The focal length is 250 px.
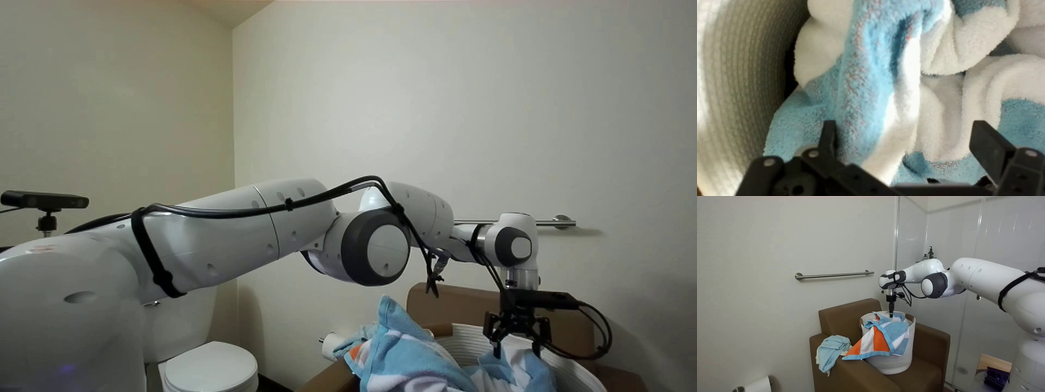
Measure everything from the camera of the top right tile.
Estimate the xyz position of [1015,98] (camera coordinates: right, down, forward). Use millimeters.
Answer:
(135, 1, 239)

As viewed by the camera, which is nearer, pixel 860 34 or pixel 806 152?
pixel 806 152

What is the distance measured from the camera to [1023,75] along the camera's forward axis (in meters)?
0.221

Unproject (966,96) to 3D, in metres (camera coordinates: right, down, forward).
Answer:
(0.091, -0.001, 0.243)

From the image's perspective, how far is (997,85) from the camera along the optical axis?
23.4cm

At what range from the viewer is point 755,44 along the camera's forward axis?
236mm

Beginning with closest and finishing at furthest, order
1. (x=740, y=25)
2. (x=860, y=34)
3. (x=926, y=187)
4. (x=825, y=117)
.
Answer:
(x=926, y=187) → (x=860, y=34) → (x=825, y=117) → (x=740, y=25)

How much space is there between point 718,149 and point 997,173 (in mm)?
188

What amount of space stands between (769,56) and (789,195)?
0.659 feet

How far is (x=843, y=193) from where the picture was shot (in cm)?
8.7

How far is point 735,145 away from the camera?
201mm

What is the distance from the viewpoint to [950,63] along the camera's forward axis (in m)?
0.215

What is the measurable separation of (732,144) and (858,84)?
0.129 metres

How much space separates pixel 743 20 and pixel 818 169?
0.531 feet

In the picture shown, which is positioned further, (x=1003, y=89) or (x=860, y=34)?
(x=1003, y=89)

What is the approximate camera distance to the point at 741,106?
0.717 feet

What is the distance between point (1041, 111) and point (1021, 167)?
0.154 m

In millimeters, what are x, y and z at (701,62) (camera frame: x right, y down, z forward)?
(-117, -24, 167)

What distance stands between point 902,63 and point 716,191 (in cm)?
15.6

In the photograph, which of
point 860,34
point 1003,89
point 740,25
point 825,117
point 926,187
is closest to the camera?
point 926,187

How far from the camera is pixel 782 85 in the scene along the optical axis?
313 millimetres

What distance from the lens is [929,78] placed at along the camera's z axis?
0.251m

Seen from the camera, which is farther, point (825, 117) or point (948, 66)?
point (948, 66)
